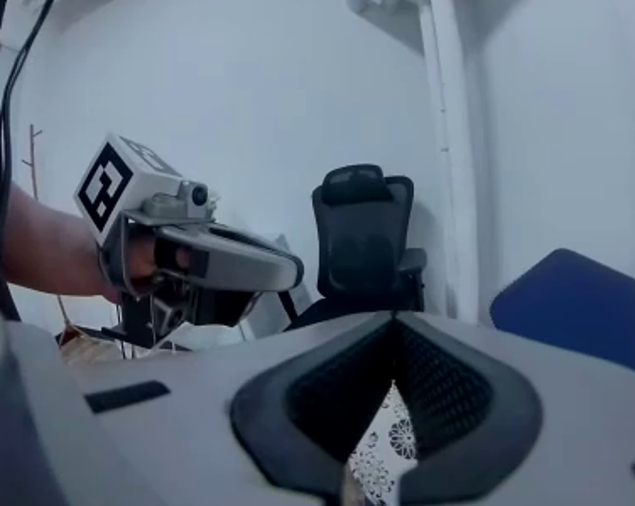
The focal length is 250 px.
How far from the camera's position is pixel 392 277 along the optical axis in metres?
1.17

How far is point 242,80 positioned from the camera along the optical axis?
126.5 centimetres

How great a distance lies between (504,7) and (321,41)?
0.98m

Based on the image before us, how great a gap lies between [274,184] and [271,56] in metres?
0.73

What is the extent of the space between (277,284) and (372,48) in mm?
1458

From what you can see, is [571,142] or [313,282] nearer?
[571,142]

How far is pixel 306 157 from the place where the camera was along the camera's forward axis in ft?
4.36

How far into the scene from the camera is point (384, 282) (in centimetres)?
118.8

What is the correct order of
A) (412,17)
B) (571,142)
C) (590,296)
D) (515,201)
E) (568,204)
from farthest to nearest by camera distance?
(412,17) > (515,201) > (568,204) > (571,142) > (590,296)

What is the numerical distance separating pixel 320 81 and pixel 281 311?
1179mm

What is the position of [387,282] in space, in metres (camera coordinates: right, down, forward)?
(0.321, 0.146, 1.181)

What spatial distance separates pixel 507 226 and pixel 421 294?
448 mm

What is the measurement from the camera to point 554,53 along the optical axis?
1.095 ft

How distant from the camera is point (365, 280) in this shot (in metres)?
1.23

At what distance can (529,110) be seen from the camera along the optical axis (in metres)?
0.52

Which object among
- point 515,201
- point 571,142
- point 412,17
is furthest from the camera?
point 412,17

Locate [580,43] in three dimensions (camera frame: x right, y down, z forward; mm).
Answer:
(577, -461, 244)

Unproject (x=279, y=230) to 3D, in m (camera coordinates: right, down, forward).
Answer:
(-0.215, -0.124, 1.473)

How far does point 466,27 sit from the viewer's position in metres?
0.72

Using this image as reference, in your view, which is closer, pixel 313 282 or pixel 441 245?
pixel 441 245

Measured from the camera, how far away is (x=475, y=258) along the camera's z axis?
0.83 m

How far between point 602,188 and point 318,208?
1.15 meters

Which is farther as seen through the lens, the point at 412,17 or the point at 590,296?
the point at 412,17
